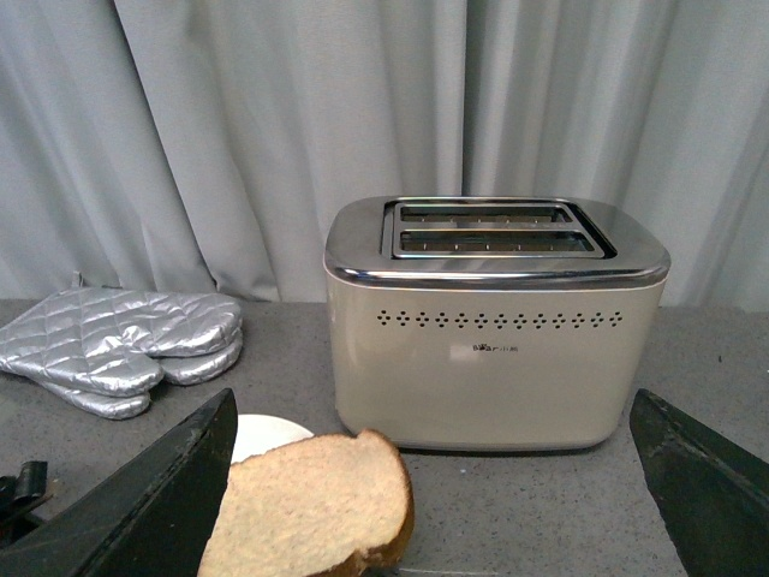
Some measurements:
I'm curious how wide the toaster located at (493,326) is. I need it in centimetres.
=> ~23.5 centimetres
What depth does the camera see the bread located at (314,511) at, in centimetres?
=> ~29.2 centimetres
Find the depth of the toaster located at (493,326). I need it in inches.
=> ~13.1 inches
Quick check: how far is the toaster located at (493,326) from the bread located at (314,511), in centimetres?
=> ~16.7 centimetres
